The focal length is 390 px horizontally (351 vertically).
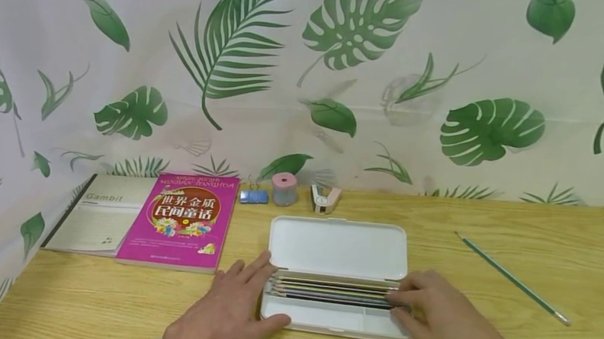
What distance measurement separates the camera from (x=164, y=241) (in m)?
0.63

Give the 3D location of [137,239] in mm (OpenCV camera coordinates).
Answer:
(-275, 131, 635)

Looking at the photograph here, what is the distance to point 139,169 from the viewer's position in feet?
2.50

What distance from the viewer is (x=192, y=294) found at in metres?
0.58

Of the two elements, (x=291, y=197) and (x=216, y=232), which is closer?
(x=216, y=232)

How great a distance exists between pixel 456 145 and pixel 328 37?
300 mm

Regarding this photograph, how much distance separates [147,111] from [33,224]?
0.28 meters

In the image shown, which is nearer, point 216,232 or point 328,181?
point 216,232

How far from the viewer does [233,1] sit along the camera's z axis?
0.51m

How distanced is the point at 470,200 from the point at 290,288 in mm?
388

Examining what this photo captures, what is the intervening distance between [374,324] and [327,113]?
339 millimetres

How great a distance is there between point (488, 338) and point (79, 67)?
2.105 feet

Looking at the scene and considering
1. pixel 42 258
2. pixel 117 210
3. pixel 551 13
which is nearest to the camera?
pixel 551 13

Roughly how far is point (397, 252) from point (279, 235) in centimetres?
17.5

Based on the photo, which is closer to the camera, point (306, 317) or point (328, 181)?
point (306, 317)

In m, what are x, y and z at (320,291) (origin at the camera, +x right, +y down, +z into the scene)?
(0.024, 0.193, 0.584)

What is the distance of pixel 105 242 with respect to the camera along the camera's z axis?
62.8 centimetres

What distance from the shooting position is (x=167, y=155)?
734 millimetres

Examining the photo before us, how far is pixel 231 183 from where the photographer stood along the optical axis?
0.75 meters

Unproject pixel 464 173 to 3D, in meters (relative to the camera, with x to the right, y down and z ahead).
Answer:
(0.272, 0.006, 0.729)

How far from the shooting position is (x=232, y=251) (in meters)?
0.65

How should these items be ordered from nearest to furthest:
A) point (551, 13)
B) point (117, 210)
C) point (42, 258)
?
point (551, 13)
point (42, 258)
point (117, 210)

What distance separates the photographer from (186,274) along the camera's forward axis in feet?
1.97
